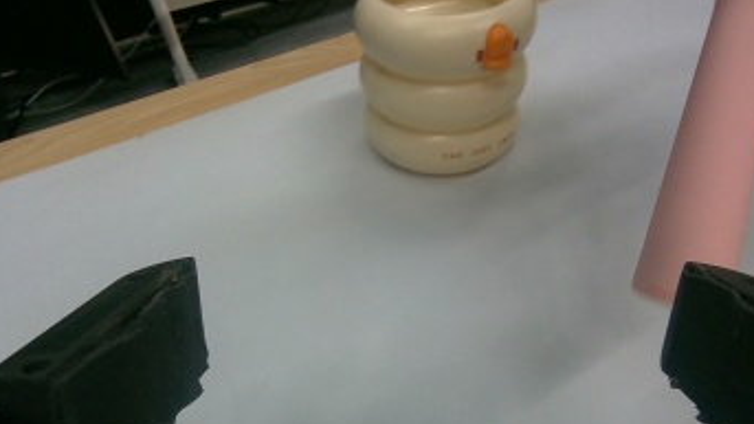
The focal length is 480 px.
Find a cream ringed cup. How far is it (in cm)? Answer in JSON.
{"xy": [440, 80], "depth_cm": 25.6}
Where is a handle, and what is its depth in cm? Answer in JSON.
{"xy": [717, 141], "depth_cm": 16.8}
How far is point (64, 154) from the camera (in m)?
0.38
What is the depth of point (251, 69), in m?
0.45
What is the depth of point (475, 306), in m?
0.24
